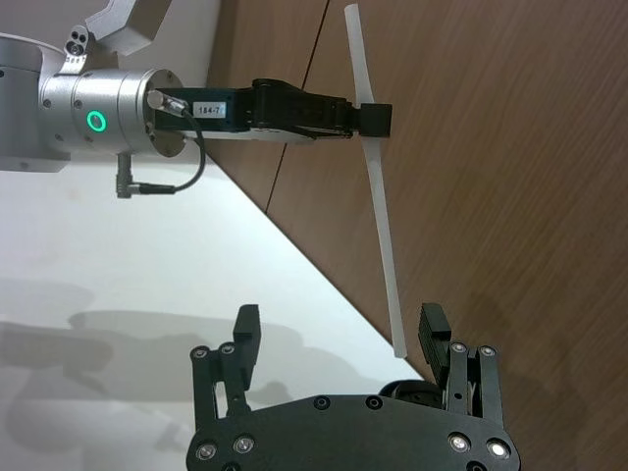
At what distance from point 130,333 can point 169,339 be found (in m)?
0.041

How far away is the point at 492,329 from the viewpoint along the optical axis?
1.370 ft

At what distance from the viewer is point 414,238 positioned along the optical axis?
0.486 meters

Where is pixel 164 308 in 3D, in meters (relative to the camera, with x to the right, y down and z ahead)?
(-0.178, 0.086, 0.451)

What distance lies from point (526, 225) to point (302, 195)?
0.362 m

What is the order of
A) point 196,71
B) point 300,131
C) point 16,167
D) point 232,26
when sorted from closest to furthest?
point 300,131 → point 16,167 → point 232,26 → point 196,71

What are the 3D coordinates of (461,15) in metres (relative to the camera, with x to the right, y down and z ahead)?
(0.159, -0.241, 0.417)

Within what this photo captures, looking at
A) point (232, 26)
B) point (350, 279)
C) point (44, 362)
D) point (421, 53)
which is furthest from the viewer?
point (232, 26)

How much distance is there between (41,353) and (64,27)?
2.122 ft

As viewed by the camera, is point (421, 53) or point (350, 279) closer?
point (421, 53)

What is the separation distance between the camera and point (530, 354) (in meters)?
0.389

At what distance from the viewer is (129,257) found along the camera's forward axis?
50.7 cm

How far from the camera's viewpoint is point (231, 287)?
52.1 centimetres

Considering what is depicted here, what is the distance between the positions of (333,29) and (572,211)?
16.35 inches

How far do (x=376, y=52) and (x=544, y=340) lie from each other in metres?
0.399

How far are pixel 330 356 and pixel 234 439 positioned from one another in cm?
37.9

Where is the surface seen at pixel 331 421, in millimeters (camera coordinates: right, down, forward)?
(4, 54, 111)

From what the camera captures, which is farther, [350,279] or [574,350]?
[350,279]

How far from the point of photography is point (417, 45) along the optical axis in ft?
1.517

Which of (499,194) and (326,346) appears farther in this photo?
(326,346)

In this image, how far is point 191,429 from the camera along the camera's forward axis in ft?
1.119

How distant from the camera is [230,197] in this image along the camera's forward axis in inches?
29.19

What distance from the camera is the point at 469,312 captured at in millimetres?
436
